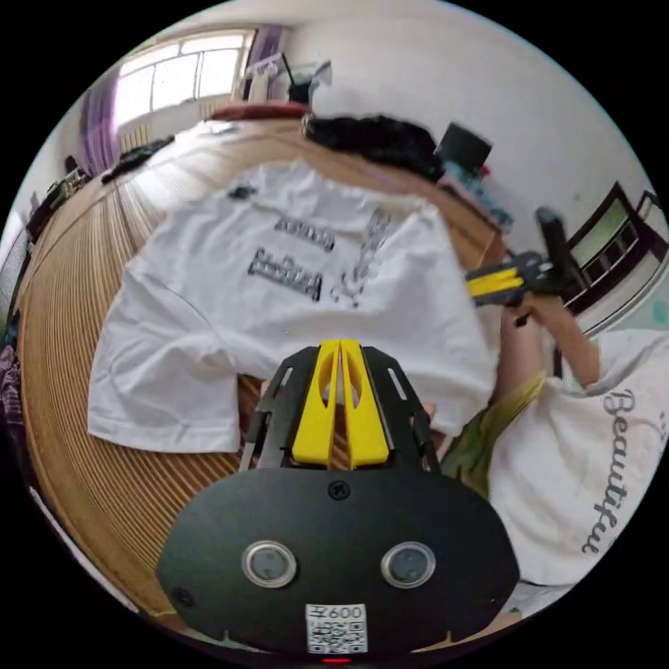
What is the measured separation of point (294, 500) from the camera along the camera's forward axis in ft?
0.14

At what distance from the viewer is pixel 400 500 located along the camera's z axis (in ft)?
0.14

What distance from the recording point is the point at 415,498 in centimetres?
4.3

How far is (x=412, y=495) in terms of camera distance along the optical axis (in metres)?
0.04
